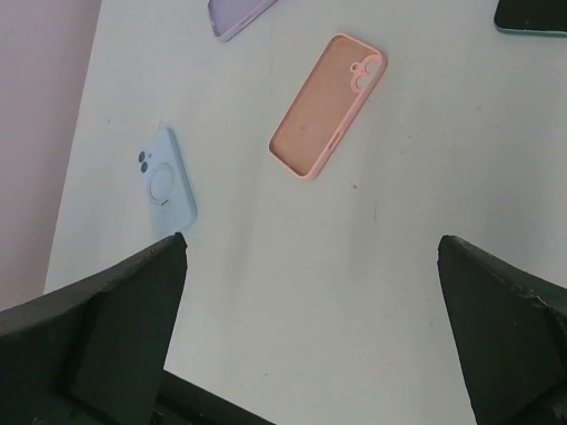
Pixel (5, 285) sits 0.773 m from the camera.
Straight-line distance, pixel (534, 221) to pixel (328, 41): 0.275 m.
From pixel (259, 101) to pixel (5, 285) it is 0.573 m.
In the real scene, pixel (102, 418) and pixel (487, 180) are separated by 0.329 m, point to point.
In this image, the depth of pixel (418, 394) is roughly 0.360 m.
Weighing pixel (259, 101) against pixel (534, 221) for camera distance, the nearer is pixel (534, 221).
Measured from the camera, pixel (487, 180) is 0.344 m away.
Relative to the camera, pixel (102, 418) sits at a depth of 0.097 m.
